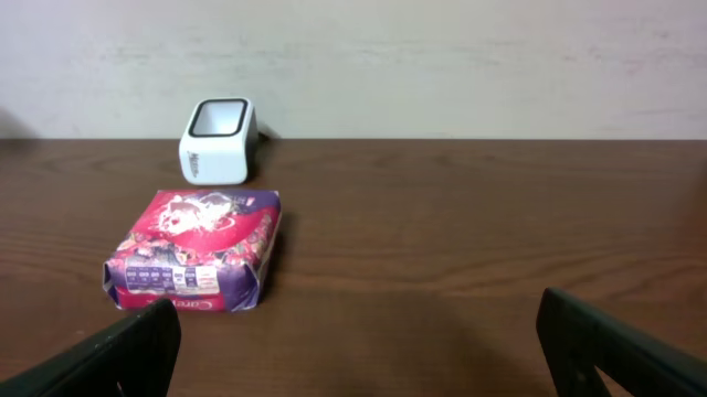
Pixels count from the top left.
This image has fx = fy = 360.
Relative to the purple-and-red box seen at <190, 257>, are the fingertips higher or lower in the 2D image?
Lower.
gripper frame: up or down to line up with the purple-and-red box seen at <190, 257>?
Down.
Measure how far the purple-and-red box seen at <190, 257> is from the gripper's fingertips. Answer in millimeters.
About 225 mm.
